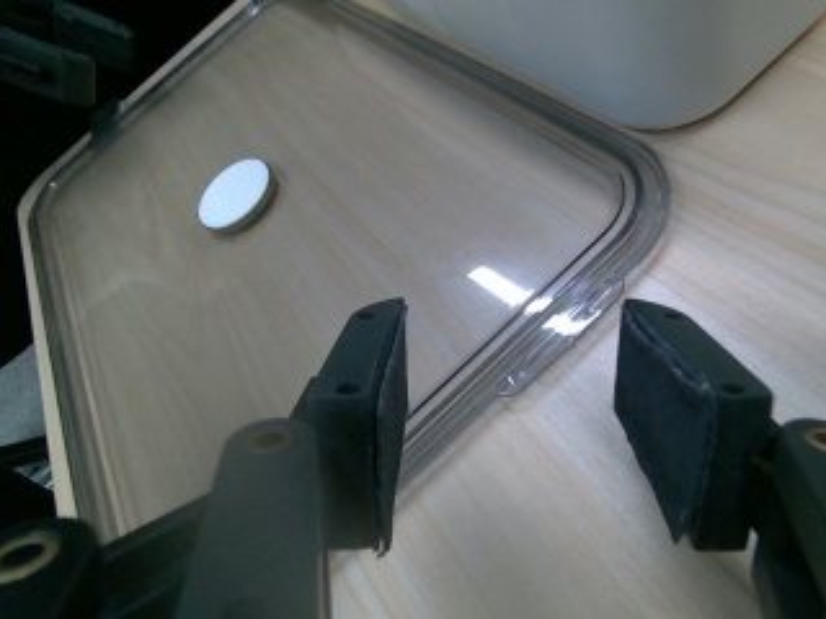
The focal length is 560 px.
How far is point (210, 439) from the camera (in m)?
0.177
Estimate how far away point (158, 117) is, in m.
0.311
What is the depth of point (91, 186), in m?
0.299
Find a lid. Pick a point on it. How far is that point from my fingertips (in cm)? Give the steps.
Where the fingertips would meet: pixel (507, 340), depth ≈ 11.2 cm
Lid: pixel (458, 199), depth ≈ 18.3 cm
Ahead = object depth - fingertip depth = 18.3 - 11.2 = 7.1 cm
Right of the fingertips ≈ -1.1 cm
Down from the fingertips ≈ -4.2 cm
Distance = √(ahead² + right² + down²) = √(7.1² + (-1.1)² + (-4.2)²) = 8.3 cm
